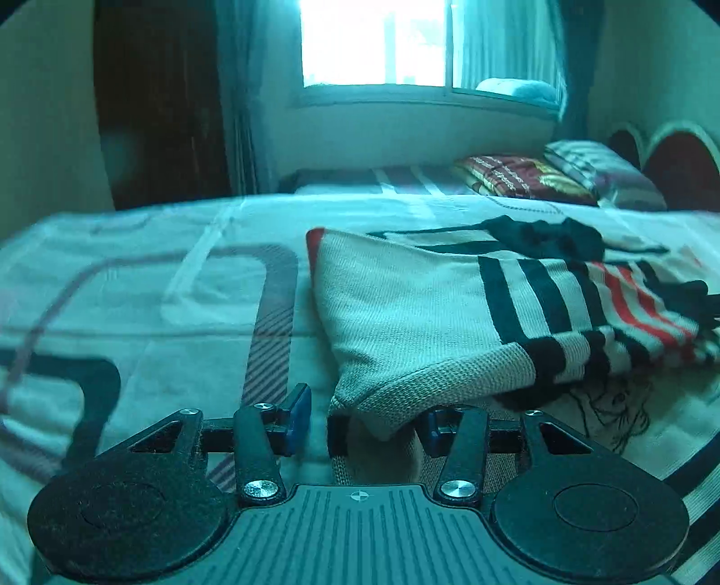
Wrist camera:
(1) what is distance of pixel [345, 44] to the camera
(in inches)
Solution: About 56.4 in.
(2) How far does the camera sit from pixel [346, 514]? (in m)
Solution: About 0.058 m.
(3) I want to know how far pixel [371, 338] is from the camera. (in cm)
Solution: About 16.4 cm.
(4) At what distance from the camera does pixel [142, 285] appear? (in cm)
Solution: About 25.0 cm.
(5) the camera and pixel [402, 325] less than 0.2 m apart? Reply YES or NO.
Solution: YES.
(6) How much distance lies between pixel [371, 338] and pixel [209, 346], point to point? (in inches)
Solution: About 4.1 in.
